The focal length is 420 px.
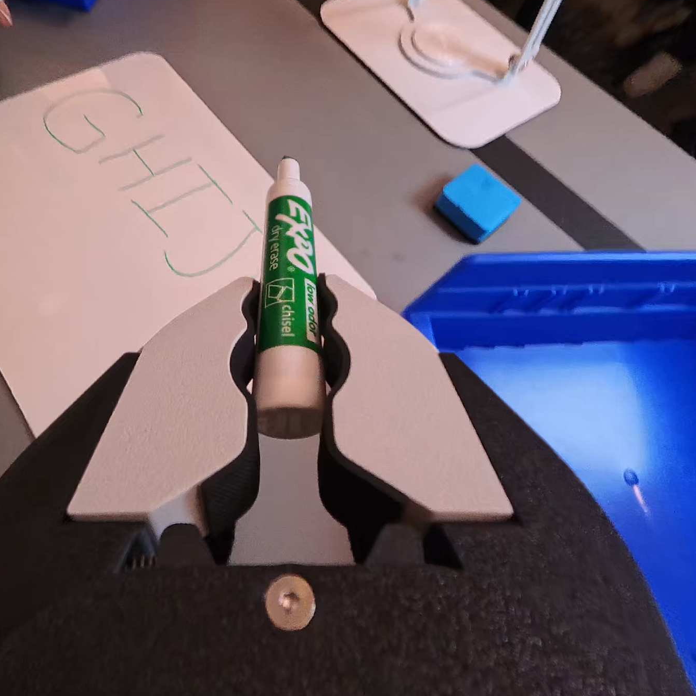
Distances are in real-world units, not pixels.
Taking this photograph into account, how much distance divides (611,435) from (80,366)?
35.2 centimetres

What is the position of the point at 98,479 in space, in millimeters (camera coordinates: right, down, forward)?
(-41, 21, 65)

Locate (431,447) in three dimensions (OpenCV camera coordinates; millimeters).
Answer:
(14, 17, 78)

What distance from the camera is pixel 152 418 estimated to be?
7.5cm

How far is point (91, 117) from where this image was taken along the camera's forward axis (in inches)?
11.82

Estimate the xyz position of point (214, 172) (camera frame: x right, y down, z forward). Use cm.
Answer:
(-10.8, -14.2, 31.2)

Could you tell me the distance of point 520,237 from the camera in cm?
36.3

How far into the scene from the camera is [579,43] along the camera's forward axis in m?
1.801

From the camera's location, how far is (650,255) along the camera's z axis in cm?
24.0

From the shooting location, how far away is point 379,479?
71 millimetres

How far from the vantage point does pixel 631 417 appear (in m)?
0.327

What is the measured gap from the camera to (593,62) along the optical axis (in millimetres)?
1776

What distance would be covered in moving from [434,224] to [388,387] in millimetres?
287

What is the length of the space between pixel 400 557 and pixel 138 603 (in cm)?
3.4

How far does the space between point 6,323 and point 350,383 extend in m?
0.264

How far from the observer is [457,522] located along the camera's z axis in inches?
2.68
